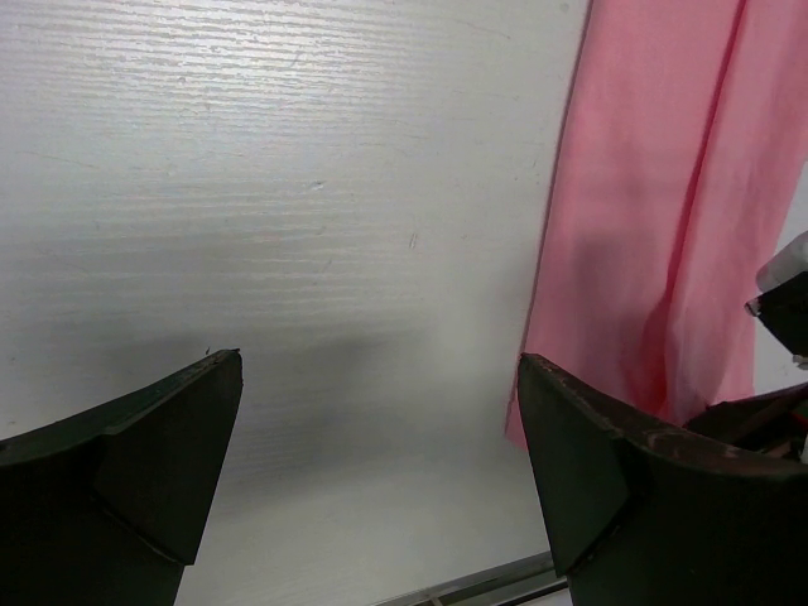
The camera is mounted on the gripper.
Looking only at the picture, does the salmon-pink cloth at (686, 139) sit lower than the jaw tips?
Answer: No.
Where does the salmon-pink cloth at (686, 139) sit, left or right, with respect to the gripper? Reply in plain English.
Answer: Should be right.
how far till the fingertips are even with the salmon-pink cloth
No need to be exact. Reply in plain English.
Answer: 0.15 m forward.
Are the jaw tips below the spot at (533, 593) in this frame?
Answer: No.
